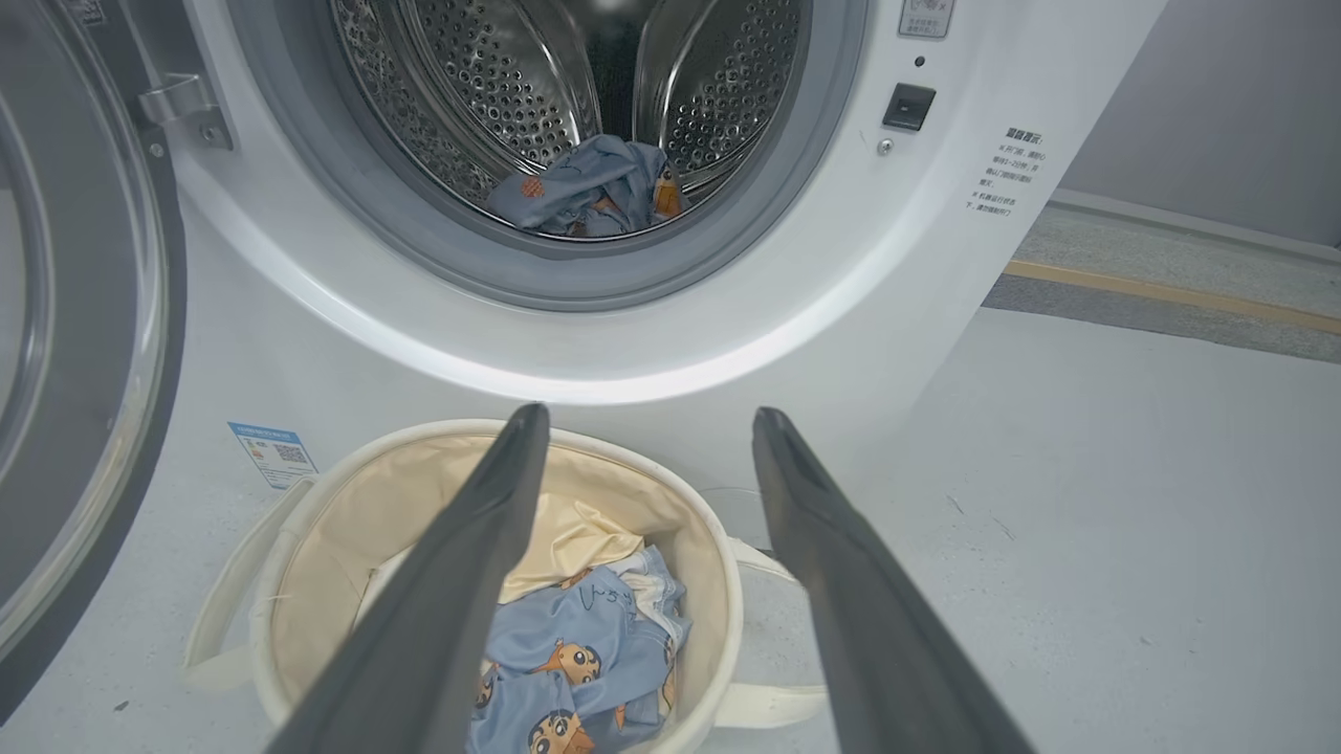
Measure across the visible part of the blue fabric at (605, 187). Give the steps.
Physical span ≈ 13.5 cm
Edge pixels: (512, 223), (666, 165)
Apparent span = √((666 - 512)² + (223 - 165)²) = 165 px
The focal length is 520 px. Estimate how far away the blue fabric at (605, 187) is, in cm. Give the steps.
Depth = focal length · physical span / apparent span = 520 · 13.5 / 165 = 42.5 cm
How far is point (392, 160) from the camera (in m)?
0.356
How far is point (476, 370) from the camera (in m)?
0.402
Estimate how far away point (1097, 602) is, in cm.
59.0
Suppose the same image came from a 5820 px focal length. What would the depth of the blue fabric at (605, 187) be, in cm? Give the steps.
Depth = focal length · physical span / apparent span = 5820 · 13.5 / 165 = 476.2 cm
